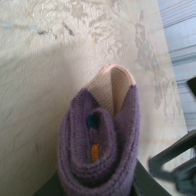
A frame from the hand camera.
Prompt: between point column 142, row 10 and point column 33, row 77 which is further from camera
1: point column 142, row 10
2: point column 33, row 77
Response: 1

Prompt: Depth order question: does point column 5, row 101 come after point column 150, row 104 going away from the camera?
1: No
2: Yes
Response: 1

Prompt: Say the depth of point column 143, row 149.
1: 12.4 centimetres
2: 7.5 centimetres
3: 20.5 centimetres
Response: 3

